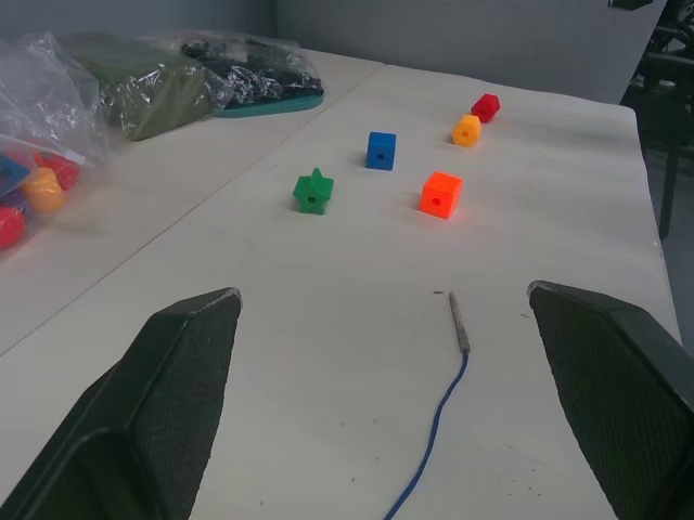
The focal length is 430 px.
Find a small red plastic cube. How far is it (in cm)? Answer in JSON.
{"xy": [485, 108], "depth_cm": 54.9}
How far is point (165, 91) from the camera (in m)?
0.497
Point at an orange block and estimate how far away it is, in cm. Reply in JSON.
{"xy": [441, 190], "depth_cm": 37.4}
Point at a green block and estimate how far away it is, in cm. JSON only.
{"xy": [311, 190], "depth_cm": 37.1}
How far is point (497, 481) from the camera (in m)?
0.214
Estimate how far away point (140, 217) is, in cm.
38.4
